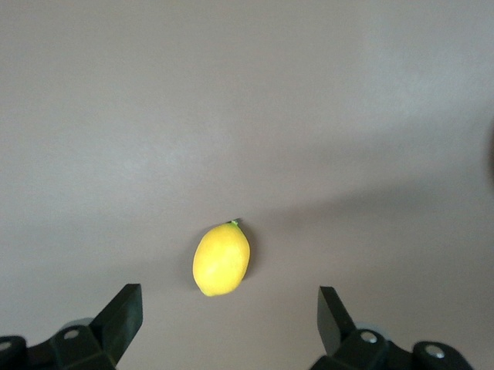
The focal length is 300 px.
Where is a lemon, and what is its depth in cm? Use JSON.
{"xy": [221, 256], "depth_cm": 32.5}
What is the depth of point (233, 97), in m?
0.349
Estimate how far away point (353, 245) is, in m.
0.369
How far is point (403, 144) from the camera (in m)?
0.356
